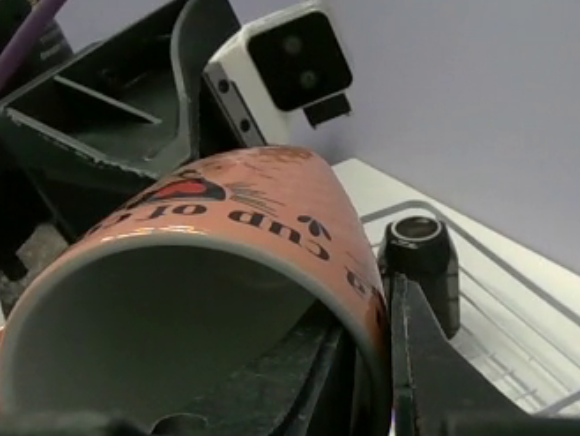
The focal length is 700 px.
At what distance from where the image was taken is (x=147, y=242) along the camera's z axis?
114 mm

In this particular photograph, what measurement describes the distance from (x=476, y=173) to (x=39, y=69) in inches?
24.74

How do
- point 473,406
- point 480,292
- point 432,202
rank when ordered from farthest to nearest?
point 432,202
point 480,292
point 473,406

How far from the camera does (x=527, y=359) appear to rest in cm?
65.6

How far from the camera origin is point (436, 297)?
66.6 centimetres

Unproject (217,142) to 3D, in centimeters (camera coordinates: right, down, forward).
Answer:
(-3.0, -3.3, 30.5)

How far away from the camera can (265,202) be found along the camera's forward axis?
12.9cm

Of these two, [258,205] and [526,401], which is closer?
[258,205]

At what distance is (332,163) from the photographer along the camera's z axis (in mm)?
1137

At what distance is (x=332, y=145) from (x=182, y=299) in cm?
95.9

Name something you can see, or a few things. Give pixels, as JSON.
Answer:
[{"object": "pink mug", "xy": [200, 255]}]

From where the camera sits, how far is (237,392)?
8.8cm

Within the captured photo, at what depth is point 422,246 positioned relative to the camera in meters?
0.616

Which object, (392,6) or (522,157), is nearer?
(522,157)

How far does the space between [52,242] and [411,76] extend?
612 mm

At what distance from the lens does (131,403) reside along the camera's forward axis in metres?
0.156

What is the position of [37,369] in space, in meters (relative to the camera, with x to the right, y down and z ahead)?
(-0.044, 0.027, 0.131)

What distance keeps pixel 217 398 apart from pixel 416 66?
2.715ft
